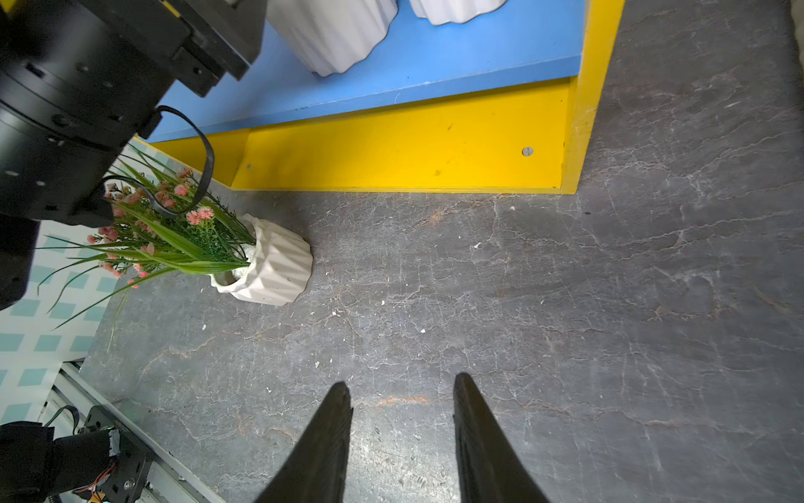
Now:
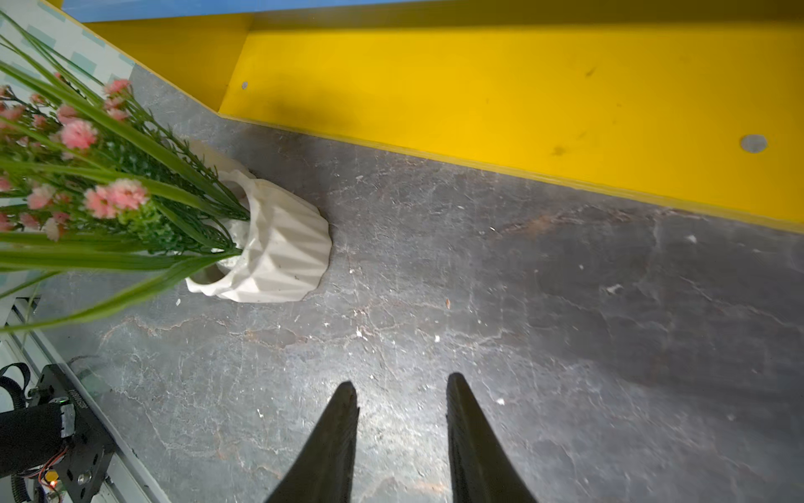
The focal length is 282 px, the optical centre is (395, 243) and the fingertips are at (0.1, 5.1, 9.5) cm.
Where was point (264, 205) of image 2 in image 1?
[265, 231]
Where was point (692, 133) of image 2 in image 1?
[502, 151]
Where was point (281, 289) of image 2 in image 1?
[279, 287]
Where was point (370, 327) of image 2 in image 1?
[341, 307]
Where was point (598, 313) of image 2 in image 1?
[471, 262]
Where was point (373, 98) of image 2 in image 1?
[332, 161]
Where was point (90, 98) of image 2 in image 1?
[173, 182]
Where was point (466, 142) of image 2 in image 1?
[389, 177]
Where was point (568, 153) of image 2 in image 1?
[443, 173]
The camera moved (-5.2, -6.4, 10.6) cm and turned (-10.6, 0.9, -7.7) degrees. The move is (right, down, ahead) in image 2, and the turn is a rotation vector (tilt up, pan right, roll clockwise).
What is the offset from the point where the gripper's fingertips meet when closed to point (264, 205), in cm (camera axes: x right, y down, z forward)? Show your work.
In image 1: (265, 231)
Lens distortion: small
Corrected for the turn = (265, 231) rotated by (10.6, -0.9, 7.7) degrees = (262, 159)
Parallax in y = 159 − 205 = -46 px
Pixels from centre = 159 − 243 = -84 px
Depth = (focal length × move down − pixels from centre × move ahead) / parallax = (282 × (-6.4) − (-84) × 10.6) / (-46) = (-1804.8 − (-890.4)) / (-46) = -914.4 / (-46) = 19.9 cm
Right of the camera ≈ -9.2 cm
Down from the camera ≈ -2.5 cm
From the fingertips = (right, down, depth) − fingertips = (-9.2, -2.5, 19.9) − (0.1, 5.1, 9.5) = (-9.3, -7.6, 10.4) cm
Would closing now pinch that exact spot? no
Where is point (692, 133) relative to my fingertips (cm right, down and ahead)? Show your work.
In image 1: (502, 151)
Lens distortion: small
Corrected for the turn = (502, 151) rotated by (10.6, -0.9, 7.7) degrees = (521, 106)
Parallax in x = 521 − 692 = -171 px
Pixels from centre = 521 − 395 = 126 px
Depth = (focal length × move right − pixels from centre × move ahead) / parallax = (282 × (-5.2) − 126 × 10.6) / (-171) = (-1466.4 − 1335.6) / (-171) = -2802 / (-171) = 16.4 cm
Right of the camera ≈ 17.4 cm
Down from the camera ≈ -6.0 cm
From the fingertips = (right, down, depth) − fingertips = (17.4, -6.0, 16.4) − (0.1, 5.1, 9.5) = (17.3, -11.1, 6.9) cm
Would closing now pinch that exact spot? no
